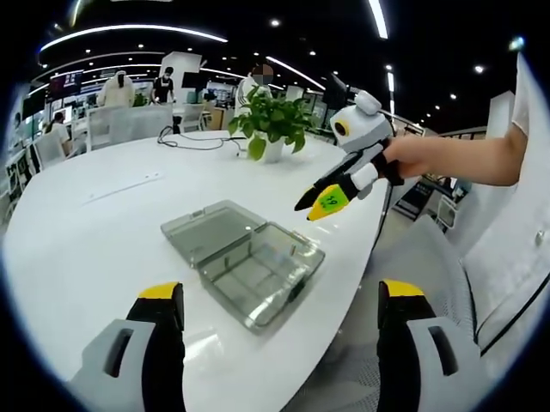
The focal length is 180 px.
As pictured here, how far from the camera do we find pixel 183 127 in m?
2.408

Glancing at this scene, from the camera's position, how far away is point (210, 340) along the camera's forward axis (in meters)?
0.160

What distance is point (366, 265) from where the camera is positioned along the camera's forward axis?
345 mm

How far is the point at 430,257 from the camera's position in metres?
0.202

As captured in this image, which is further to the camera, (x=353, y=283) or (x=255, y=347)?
(x=353, y=283)

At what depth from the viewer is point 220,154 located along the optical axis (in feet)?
2.371

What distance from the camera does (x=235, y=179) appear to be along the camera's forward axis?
0.546 meters

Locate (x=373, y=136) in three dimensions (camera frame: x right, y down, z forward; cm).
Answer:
(12.3, -9.0, 20.2)

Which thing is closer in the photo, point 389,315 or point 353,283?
point 389,315

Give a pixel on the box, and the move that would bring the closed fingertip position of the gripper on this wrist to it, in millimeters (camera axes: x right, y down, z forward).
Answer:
(210, 233), offset (-119, -10, 174)

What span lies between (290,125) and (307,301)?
0.604 meters

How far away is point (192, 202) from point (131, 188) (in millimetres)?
210

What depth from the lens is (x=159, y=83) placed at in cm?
247.7

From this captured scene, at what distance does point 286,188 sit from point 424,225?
41.0 centimetres

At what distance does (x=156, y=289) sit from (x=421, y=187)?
3243 millimetres

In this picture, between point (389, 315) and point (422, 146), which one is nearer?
point (389, 315)

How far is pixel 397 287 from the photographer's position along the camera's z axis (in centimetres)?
8.5

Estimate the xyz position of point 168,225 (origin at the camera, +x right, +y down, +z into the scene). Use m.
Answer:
(-0.189, 0.036, 0.268)
